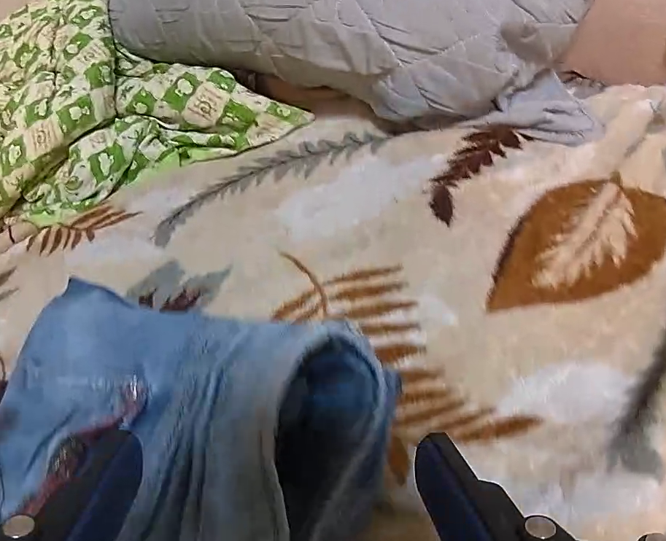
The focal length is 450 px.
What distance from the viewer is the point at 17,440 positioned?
18.2cm

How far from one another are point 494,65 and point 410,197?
143mm

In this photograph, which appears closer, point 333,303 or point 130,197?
point 333,303

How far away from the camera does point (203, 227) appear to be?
369 mm

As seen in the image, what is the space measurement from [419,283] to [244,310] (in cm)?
11.6

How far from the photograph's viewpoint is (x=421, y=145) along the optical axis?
0.37 m

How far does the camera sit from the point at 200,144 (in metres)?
0.46

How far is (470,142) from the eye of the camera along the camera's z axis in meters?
0.36

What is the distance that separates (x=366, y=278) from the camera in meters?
0.29

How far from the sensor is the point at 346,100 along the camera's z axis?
0.47m

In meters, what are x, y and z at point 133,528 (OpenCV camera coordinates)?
(-0.076, 0.100, 0.141)

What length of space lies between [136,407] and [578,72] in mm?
539

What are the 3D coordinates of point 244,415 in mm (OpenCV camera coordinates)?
(-31, 52, 152)

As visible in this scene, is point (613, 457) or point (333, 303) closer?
point (613, 457)

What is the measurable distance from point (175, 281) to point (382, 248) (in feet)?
0.52

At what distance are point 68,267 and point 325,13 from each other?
0.34 m

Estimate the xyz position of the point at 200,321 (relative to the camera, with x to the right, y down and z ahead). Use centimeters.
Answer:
(-6.3, 2.4, 20.7)

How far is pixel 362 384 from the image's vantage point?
181 mm

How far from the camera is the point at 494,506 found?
0.08 meters

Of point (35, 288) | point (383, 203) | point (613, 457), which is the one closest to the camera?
point (613, 457)

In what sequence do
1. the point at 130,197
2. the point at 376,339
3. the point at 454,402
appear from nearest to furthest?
1. the point at 454,402
2. the point at 376,339
3. the point at 130,197

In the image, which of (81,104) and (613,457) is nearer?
(613,457)

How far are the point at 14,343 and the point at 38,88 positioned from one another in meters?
0.33
